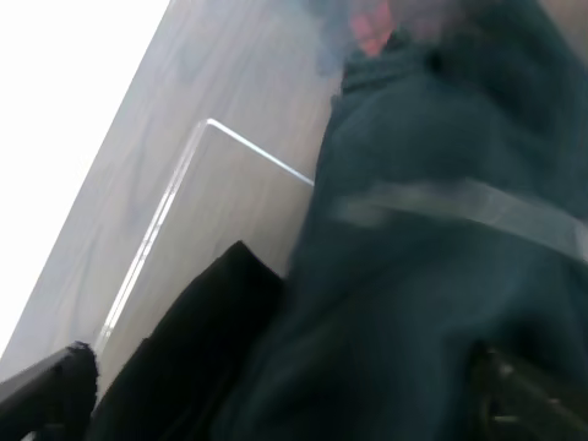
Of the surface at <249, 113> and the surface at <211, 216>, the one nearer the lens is the surface at <211, 216>.
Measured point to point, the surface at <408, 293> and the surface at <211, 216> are 88 mm apart.
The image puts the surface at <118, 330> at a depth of 145 mm.
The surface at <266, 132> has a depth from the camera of 276 mm.
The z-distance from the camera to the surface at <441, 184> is 137 mm.
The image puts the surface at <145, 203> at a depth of 316 mm.
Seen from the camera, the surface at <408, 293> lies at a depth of 119 mm.
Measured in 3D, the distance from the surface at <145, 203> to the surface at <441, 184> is 247 mm.
